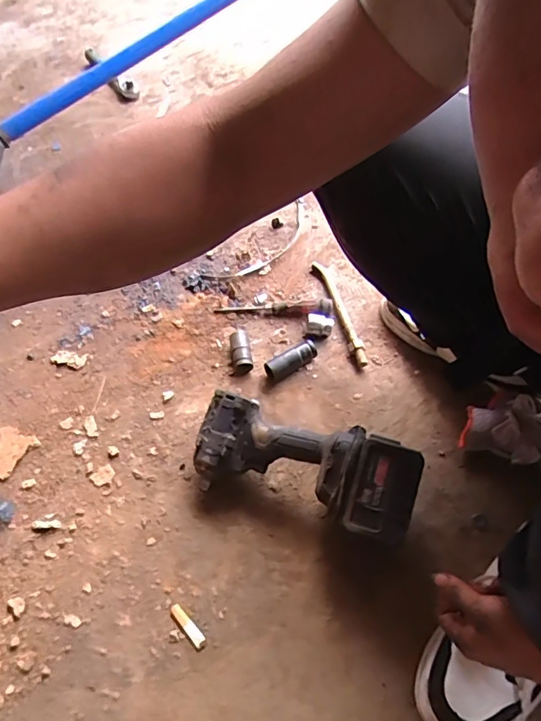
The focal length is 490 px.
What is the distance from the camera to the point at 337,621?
0.555m

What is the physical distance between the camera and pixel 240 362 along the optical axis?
2.389 feet

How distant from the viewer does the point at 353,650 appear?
53.8 centimetres

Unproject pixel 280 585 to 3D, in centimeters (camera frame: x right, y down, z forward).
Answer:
(1.1, 26.3, 57.5)

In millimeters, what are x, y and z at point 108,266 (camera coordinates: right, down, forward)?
(-108, -63, 329)

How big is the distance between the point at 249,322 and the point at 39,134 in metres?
0.658

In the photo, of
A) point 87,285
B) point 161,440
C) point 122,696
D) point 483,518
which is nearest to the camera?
point 87,285

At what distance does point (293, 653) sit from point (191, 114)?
20.90 inches

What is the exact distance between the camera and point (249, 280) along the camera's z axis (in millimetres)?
828

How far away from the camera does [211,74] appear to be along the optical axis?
1150mm

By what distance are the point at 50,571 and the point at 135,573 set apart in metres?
0.102

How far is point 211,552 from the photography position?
0.600m

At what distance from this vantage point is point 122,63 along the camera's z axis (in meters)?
0.874

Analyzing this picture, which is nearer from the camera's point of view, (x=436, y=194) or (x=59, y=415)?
(x=436, y=194)

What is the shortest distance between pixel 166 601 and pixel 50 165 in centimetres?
91.5

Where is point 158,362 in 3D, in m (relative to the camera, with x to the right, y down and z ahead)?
(-0.170, 0.002, 0.751)

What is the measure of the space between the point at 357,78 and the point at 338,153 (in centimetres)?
4.4

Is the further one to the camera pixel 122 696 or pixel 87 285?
pixel 122 696

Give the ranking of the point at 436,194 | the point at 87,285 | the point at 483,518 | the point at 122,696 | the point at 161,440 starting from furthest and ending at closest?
the point at 161,440
the point at 483,518
the point at 122,696
the point at 436,194
the point at 87,285

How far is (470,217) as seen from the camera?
420 mm

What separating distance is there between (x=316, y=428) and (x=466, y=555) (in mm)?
238

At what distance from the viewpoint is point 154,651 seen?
541 mm

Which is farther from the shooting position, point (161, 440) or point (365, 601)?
point (161, 440)
